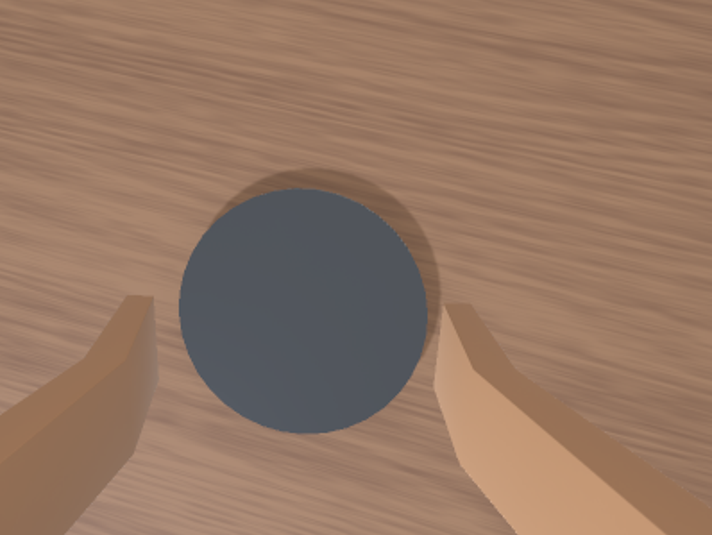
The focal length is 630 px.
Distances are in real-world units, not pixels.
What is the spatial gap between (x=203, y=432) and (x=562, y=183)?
6.07 inches

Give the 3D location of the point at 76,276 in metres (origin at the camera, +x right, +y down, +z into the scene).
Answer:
(-0.105, 0.004, 0.225)

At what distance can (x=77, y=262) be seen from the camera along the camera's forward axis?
224 mm

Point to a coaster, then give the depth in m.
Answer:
(303, 310), 0.221 m

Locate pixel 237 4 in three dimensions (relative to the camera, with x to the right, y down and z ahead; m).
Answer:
(-0.041, -0.090, 0.206)

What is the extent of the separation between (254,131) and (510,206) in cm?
9.0

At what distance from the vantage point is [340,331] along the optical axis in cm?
22.2

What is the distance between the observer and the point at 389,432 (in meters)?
0.232

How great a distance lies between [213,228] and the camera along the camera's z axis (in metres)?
0.216

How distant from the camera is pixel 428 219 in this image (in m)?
0.218

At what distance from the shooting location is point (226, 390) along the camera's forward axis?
22.7cm

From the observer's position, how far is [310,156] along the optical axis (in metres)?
0.215

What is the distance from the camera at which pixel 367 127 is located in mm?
212
